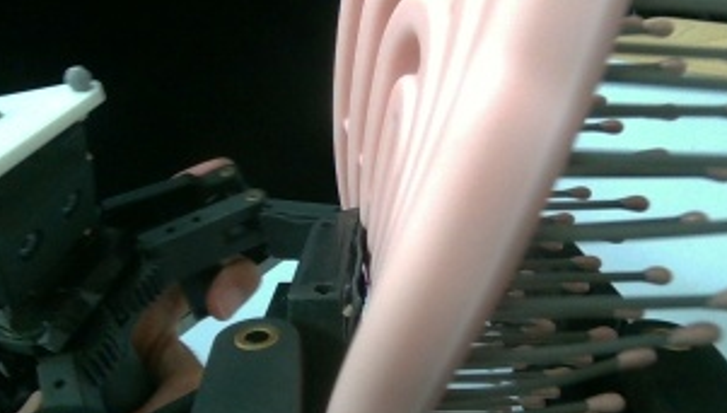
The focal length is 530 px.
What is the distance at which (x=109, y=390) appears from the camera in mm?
168

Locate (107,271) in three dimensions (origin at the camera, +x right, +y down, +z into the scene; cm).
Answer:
(-8.3, 2.1, 17.2)

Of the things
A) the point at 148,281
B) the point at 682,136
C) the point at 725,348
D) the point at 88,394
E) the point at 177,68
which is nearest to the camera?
the point at 88,394

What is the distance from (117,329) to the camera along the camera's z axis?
0.170 metres

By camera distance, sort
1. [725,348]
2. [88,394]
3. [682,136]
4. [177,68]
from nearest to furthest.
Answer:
[88,394] < [725,348] < [682,136] < [177,68]

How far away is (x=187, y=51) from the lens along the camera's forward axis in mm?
922

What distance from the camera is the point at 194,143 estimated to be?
994mm

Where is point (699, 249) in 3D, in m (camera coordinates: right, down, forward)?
(0.186, 0.024, 0.283)

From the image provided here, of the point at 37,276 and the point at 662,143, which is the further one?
the point at 662,143

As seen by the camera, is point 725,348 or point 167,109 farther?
point 167,109

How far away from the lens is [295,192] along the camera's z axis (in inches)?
44.01

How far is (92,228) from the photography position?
0.180 m

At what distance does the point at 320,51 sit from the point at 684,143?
0.768 meters

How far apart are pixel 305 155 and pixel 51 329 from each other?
94.7 centimetres

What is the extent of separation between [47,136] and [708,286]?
299 millimetres

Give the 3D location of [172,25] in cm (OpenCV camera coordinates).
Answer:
(-31.8, -30.3, 89.7)

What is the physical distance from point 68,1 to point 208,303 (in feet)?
2.708

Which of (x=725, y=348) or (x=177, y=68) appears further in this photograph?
(x=177, y=68)

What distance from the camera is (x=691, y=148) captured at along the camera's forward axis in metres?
0.339

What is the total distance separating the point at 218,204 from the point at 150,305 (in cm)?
4.5

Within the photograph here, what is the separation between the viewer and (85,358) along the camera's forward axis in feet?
0.519

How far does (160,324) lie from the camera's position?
0.625ft

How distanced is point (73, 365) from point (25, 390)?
2.0 cm
